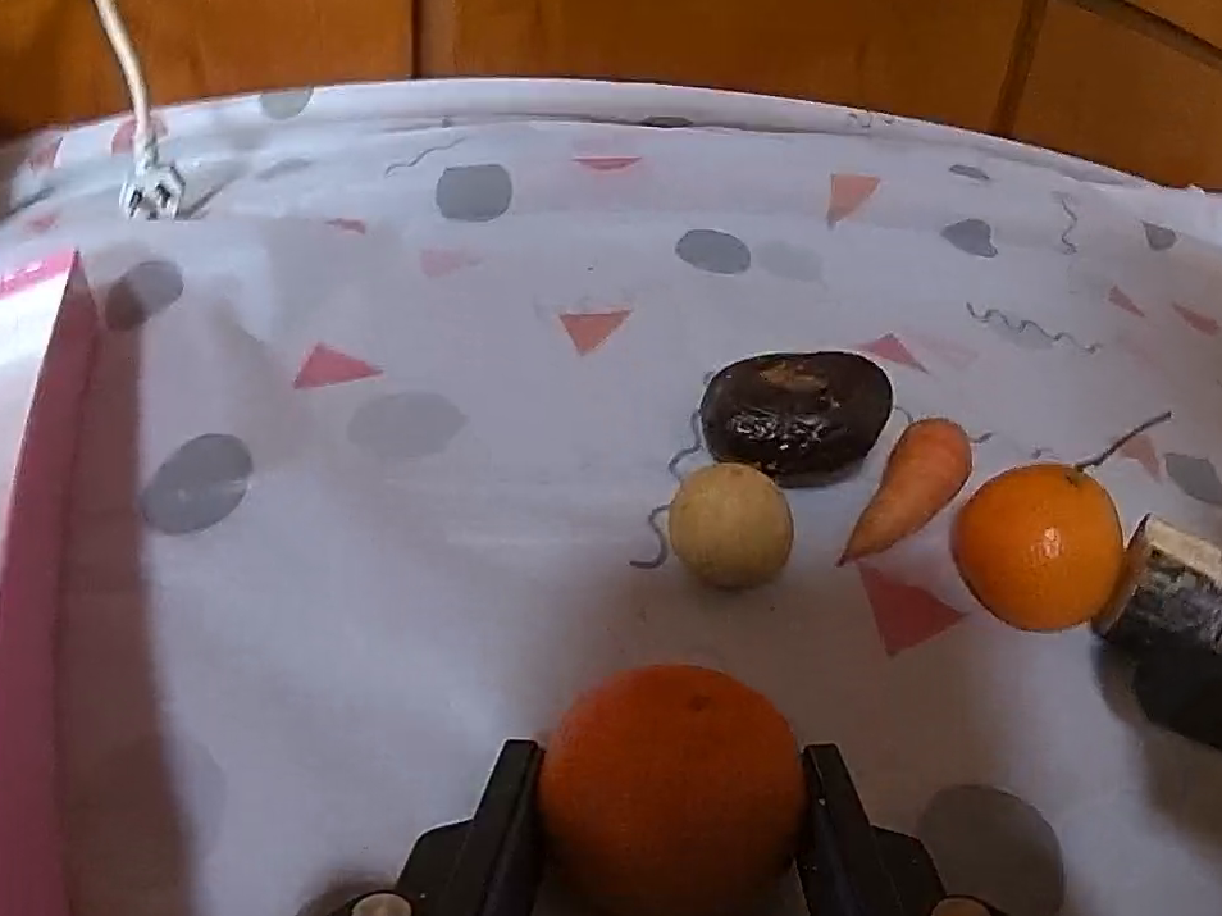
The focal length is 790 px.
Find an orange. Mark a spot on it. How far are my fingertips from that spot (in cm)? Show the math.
Where the fingertips would meet: at (663, 761), depth ≈ 13.1 cm
Orange: at (670, 793), depth ≈ 9.6 cm
Ahead = object depth - fingertip depth = 9.6 - 13.1 = -3.5 cm
Right of the fingertips ≈ 0.1 cm
Down from the fingertips ≈ -0.5 cm
Distance = √(ahead² + right² + down²) = √((-3.5)² + 0.1² + (-0.5)²) = 3.5 cm
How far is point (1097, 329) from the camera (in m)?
0.30
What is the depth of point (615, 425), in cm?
20.1
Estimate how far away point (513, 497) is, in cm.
17.4
